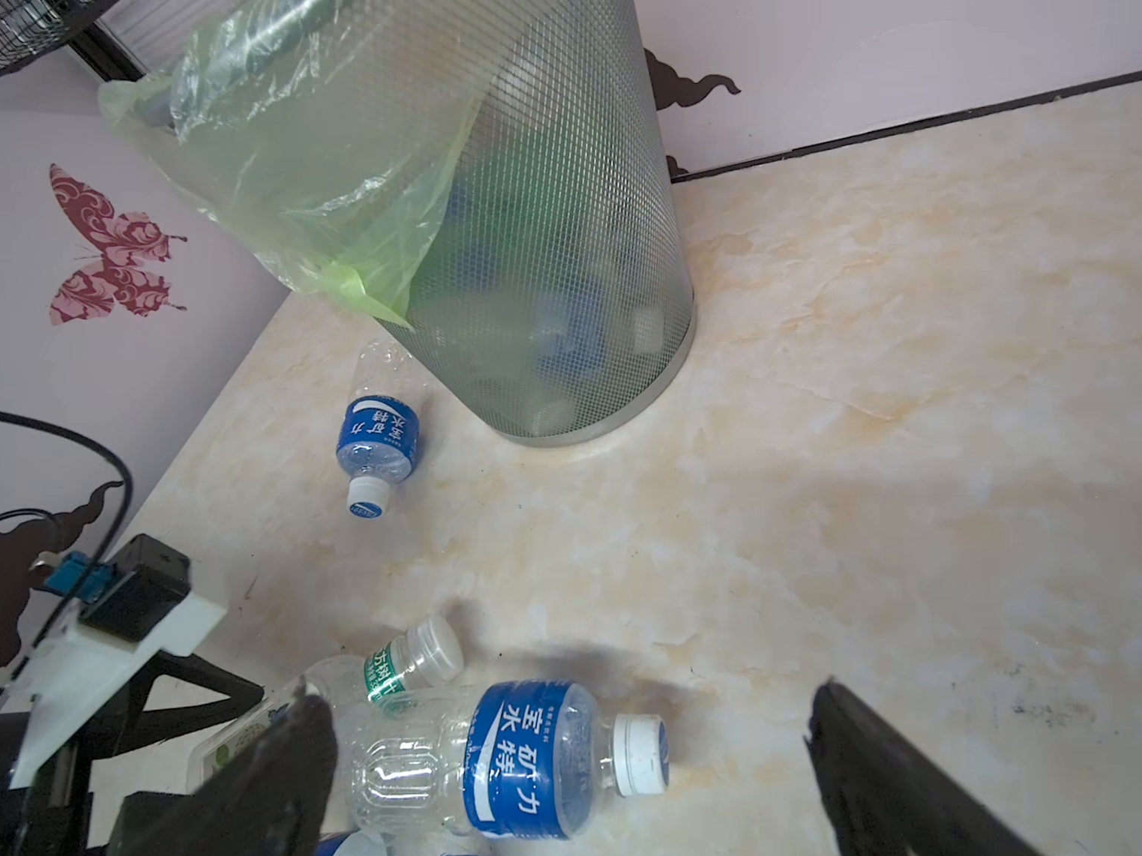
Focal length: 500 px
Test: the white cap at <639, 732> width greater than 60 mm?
Nope
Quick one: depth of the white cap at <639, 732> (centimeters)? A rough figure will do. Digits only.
23
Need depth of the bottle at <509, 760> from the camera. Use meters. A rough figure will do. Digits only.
0.23
